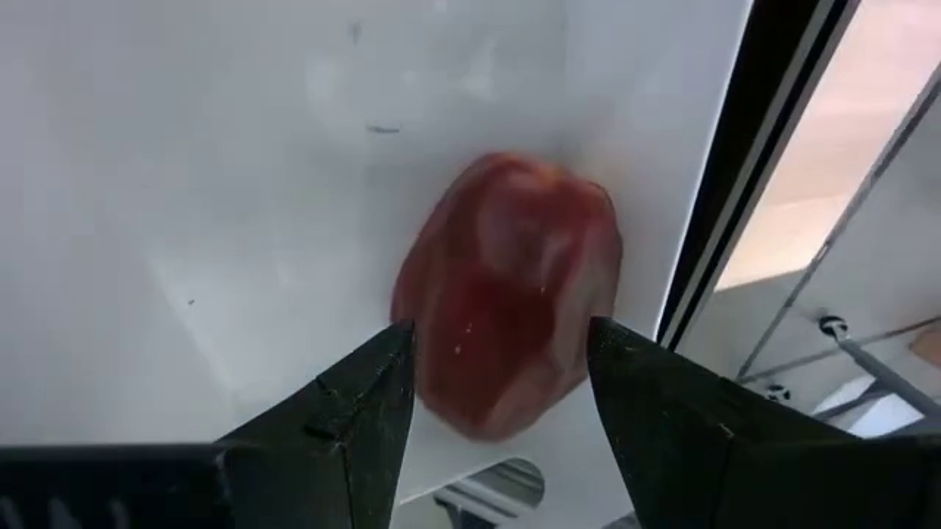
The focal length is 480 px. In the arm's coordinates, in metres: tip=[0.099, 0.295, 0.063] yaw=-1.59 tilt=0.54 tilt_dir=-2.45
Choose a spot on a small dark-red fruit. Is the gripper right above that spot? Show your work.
Small dark-red fruit: pixel (512, 287)
Where the gripper would land: (427, 191)
Gap right in the image ≈ 0.007 m
Gap up in the image ≈ -0.001 m
Image right, in the arm's axes = (cos(yaw), sin(yaw)) = (cos(-1.59), sin(-1.59)) = (-0.019, -1.000)
Image up, in the arm's axes = (-sin(yaw), cos(yaw)) = (1.000, -0.019)
Move = gap right * image right + gap up * image up = 0.007 * (-0.019, -1.000) + (-0.001) * (1.000, -0.019) = (-0.001, -0.007) m
Target = tip + move = (0.099, 0.295) + (-0.001, -0.007) = (0.098, 0.288) m
Distance to move = sqrt((-0.001)^2 + (-0.007)^2) = 0.007 m
Lined up (within 0.02 m)? 0.007 < 0.02, so yes
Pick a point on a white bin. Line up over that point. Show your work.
White bin: pixel (221, 191)
Where the gripper would land: (427, 191)
Gap right in the image ≈ -0.057 m
Gap up in the image ≈ 0.013 m
Image right, in the arm's axes = (cos(yaw), sin(yaw)) = (cos(-1.59), sin(-1.59)) = (-0.019, -1.000)
Image up, in the arm's axes = (-sin(yaw), cos(yaw)) = (1.000, -0.019)
Move = gap right * image right + gap up * image up = -0.057 * (-0.019, -1.000) + 0.013 * (1.000, -0.019) = (0.014, 0.057) m
Target = tip + move = (0.099, 0.295) + (0.014, 0.057) = (0.113, 0.352) m
Distance to move = sqrt(0.014^2 + 0.057^2) = 0.059 m
Lined up already (within 0.02 m)? 0.059 >= 0.02, so no
